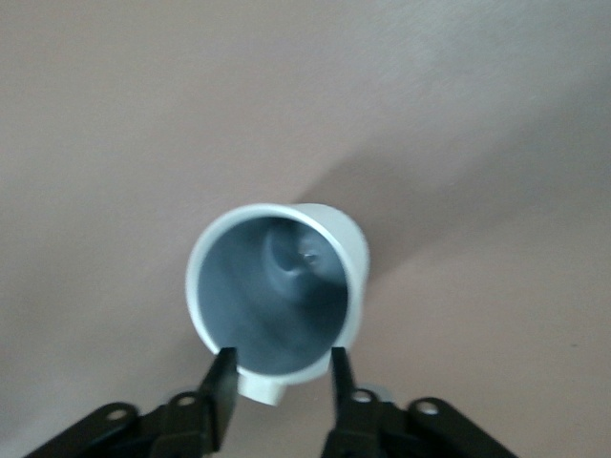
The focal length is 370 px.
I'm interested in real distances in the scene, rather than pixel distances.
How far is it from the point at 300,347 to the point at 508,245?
0.508 ft

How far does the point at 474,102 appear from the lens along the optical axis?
0.228 m

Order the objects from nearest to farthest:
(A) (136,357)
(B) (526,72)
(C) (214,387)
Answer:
1. (C) (214,387)
2. (B) (526,72)
3. (A) (136,357)

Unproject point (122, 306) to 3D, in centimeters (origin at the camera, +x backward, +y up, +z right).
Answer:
(-29.1, -6.0, -14.7)

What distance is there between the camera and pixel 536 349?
254 millimetres

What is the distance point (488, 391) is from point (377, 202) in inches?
6.26

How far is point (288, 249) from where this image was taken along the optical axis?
0.240 metres

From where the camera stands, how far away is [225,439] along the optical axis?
11.92 inches

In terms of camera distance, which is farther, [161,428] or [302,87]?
[302,87]

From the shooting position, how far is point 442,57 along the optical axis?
0.225 meters

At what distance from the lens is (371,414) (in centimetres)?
10.6

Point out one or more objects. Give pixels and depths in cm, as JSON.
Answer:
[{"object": "cup", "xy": [277, 301], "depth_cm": 22.9}]

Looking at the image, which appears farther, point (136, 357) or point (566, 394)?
point (136, 357)

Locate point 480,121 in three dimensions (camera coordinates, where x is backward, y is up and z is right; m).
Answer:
(-0.230, 0.068, 0.108)

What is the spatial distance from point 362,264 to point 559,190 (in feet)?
0.451

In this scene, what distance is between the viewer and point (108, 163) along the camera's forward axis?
267 mm

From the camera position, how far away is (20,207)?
0.283 m

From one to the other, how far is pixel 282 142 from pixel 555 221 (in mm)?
185
